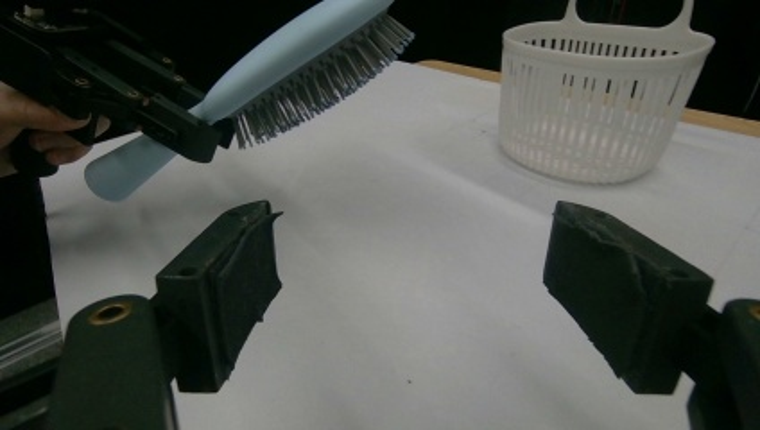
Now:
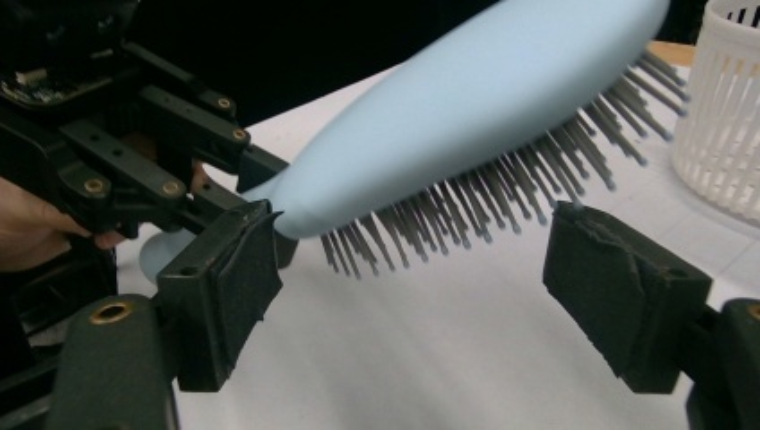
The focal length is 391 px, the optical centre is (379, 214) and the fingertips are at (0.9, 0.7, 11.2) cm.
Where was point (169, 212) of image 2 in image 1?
[129, 109]
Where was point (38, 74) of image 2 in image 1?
[39, 12]
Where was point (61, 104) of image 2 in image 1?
[55, 34]
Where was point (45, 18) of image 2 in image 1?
out of view
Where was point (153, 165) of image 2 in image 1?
[119, 80]
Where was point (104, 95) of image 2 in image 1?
[81, 39]
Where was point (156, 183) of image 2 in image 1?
[123, 89]
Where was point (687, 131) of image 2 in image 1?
[512, 123]
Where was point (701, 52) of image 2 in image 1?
[507, 67]
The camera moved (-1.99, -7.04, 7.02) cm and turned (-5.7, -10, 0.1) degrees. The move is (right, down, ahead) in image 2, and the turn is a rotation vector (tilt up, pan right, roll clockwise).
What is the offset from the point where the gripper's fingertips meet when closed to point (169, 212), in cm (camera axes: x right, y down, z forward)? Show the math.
Same point in image 1: (129, 109)
Lens distortion: small
Corrected for the turn = (129, 109) rotated by (5.7, 10, -0.1) degrees = (210, 78)
Disparity in y = 78 − 212 = -134 px
Pixels from centre = 78 − 214 = -136 px
Depth = (focal length × move down − pixels from centre × move ahead) / disparity = (391 × (-7.04) − (-136) × 7.02) / (-134) = (-2752.64 − (-954.72)) / (-134) = -1797.92 / (-134) = 13.4 cm
Right of the camera = (x − centre x) × depth / focal length = (169 − 379) × 13.4 / 391 = -7.2 cm
Down from the camera = (y − centre y) × depth / focal length = (212 − 214) × 13.4 / 391 = -0.1 cm
From the fingertips = (right, down, depth) − fingertips = (-7.2, -0.1, 13.4) − (0.9, 0.7, 11.2) = (-8.1, -0.8, 2.2) cm
Would closing now pinch that exact spot? no
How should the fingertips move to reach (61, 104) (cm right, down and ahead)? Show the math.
Same point in image 1: (55, 34)
Lens distortion: small
Corrected for the turn = (55, 34) rotated by (5.7, 10, -0.1) degrees = (144, 10)
Disparity in y = 10 − 104 = -94 px
Pixels from centre = 10 − 214 = -204 px
Depth = (focal length × move down − pixels from centre × move ahead) / disparity = (391 × (-7.04) − (-204) × 7.02) / (-94) = (-2752.64 − (-1432.08)) / (-94) = -1320.56 / (-94) = 14.0 cm
Right of the camera = (x − centre x) × depth / focal length = (61 − 379) × 14.0 / 391 = -11.4 cm
Down from the camera = (y − centre y) × depth / focal length = (104 − 214) × 14.0 / 391 = -3.9 cm
From the fingertips = (right, down, depth) − fingertips = (-11.4, -3.9, 14.0) − (0.9, 0.7, 11.2) = (-12.3, -4.6, 2.8) cm
Would closing now pinch that exact spot? no
